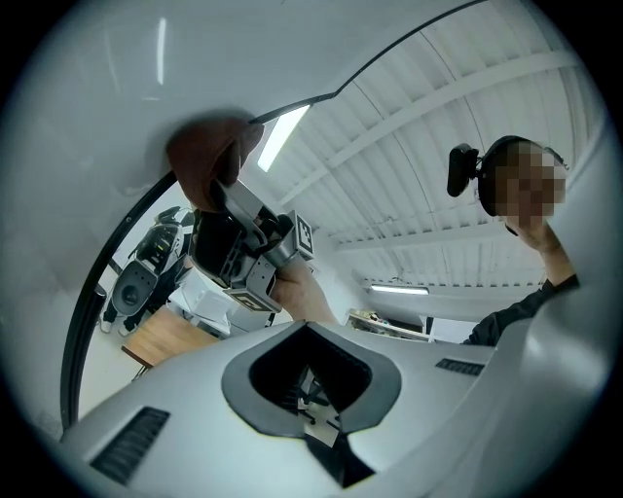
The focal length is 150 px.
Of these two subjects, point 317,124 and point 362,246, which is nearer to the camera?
point 317,124

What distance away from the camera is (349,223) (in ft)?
7.880

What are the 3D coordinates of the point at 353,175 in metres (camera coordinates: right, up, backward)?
(0.560, 0.865, -1.646)

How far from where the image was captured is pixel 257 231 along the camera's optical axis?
168mm

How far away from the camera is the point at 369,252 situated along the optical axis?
2755 millimetres

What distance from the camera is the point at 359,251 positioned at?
262.6 centimetres

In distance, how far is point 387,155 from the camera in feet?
4.032

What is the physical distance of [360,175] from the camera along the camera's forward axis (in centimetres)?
159.5

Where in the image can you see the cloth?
(205,160)

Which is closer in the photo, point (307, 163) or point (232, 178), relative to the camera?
point (232, 178)

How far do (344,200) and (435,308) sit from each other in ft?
10.564

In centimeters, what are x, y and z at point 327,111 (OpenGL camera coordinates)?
(19.5, 134.1, -114.3)

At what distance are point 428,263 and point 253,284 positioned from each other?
2.841 metres

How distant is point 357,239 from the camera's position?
8.739ft

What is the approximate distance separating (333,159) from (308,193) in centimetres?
92.4

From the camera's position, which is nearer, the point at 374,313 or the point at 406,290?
the point at 406,290

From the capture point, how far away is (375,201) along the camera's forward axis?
178.3cm

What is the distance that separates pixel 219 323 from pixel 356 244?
242.6cm
